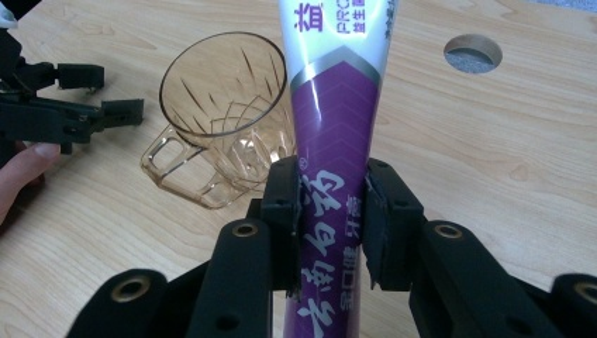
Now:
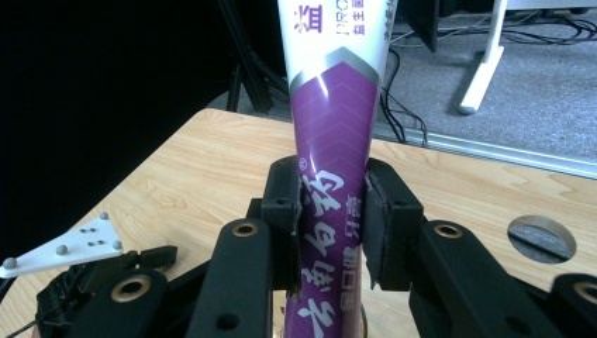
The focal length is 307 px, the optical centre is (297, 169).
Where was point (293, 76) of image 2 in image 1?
moved
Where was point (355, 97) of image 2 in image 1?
moved
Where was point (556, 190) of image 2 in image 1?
[499, 12]
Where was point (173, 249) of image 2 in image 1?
[99, 69]
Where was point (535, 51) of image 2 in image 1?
out of view
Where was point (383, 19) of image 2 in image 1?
moved
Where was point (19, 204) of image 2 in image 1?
out of view
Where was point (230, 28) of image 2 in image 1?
out of view
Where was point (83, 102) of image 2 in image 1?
out of view
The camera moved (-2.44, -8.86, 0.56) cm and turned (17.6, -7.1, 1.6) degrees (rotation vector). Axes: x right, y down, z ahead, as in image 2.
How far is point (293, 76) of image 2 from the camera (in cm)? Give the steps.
Match in image 1: it moved, so can't triangulate
Depth by eye ≈ 8.7 cm
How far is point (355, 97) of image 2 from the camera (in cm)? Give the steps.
Match in image 1: it moved, so can't triangulate
Depth by eye ≈ 8.3 cm
